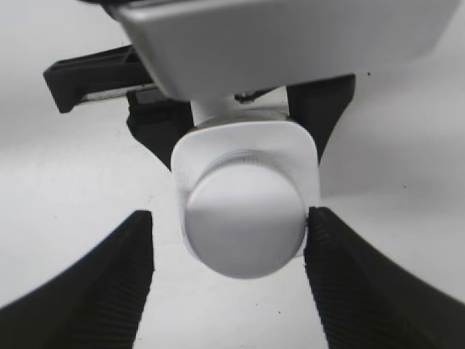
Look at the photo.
[INFO] fingertips to the cap at x=244, y=226 (inches; count right and down and forward as positive): +0.2, -0.5, -0.5
